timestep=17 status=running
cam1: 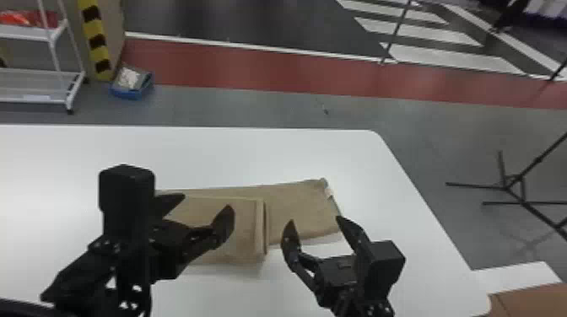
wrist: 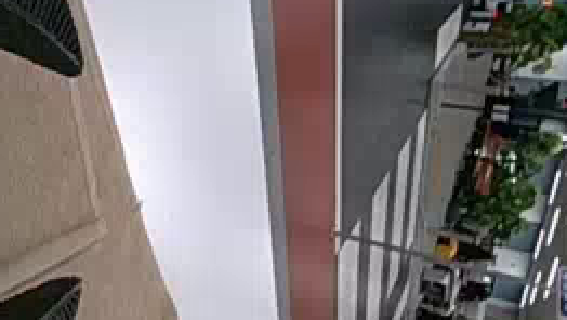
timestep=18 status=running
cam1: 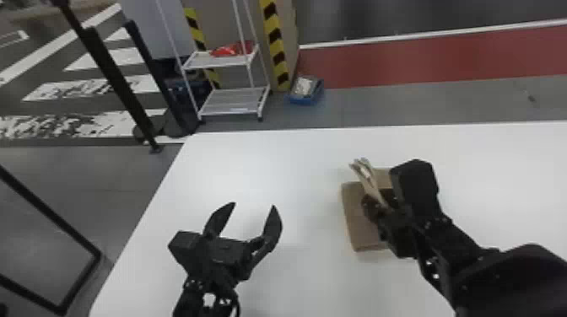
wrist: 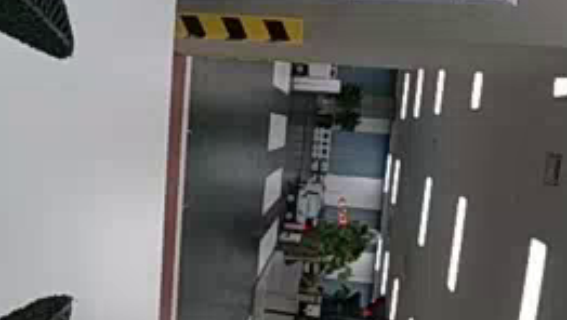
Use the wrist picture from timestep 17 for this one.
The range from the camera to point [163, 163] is 0.45 meters.
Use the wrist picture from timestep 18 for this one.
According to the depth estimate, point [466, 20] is 1.94 meters from the camera.
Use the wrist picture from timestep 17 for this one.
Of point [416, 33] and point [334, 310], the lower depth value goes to point [334, 310].
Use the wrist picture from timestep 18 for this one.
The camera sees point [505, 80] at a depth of 5.23 meters.
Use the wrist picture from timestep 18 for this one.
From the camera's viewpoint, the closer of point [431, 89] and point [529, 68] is point [529, 68].
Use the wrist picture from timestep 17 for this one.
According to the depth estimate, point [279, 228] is 3.46 meters from the camera.
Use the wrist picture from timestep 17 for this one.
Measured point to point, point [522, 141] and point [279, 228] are 9.69 meters apart.
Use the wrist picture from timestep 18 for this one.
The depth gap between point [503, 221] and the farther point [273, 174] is 2.62 meters.
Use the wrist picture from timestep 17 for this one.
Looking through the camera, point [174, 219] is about 0.48 meters away.
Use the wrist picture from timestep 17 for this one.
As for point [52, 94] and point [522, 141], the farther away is point [522, 141].
